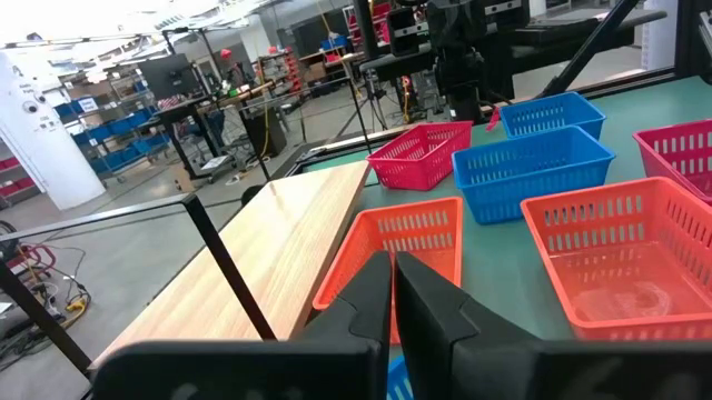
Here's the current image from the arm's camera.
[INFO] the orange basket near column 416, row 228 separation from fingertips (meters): 0.321
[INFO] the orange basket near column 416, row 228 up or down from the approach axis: down
